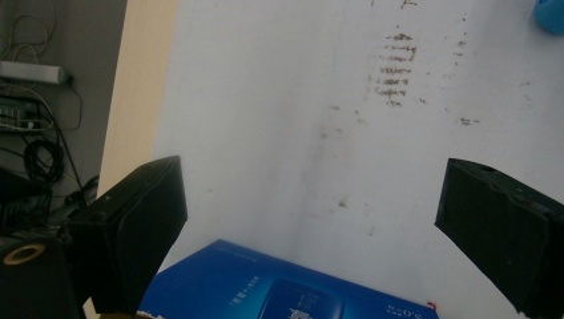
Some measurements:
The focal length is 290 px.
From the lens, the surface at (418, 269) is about 292 mm away.
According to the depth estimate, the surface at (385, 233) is 299 mm from the camera.
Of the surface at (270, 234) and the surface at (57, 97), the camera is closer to the surface at (270, 234).
